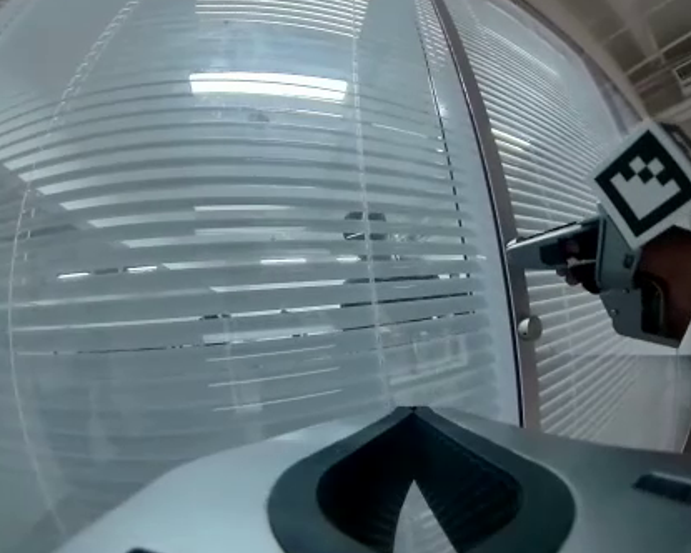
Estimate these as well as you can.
* **the spot at <390, 368> camera distance:** 220 mm
* **3D distance between the spot at <613, 199> and the spot at <370, 373>:** 235 mm
* **the spot at <370, 373>/the spot at <613, 199> farther from lens:** The spot at <370, 373>
* **the spot at <452, 255> or the spot at <218, 413> nearer camera:** The spot at <218, 413>
* **the spot at <373, 413> observed depth:** 206 mm
* **the spot at <343, 332> camera distance:** 220 mm
